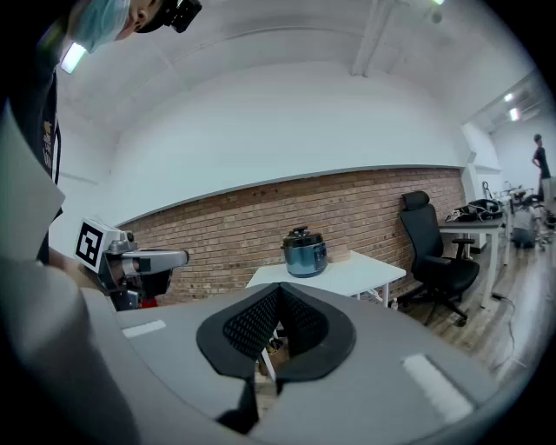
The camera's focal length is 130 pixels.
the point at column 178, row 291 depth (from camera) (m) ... 1.11
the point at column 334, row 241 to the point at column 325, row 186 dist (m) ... 0.47
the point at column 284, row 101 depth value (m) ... 1.00
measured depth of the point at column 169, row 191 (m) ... 1.02
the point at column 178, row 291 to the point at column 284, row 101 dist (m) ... 2.23
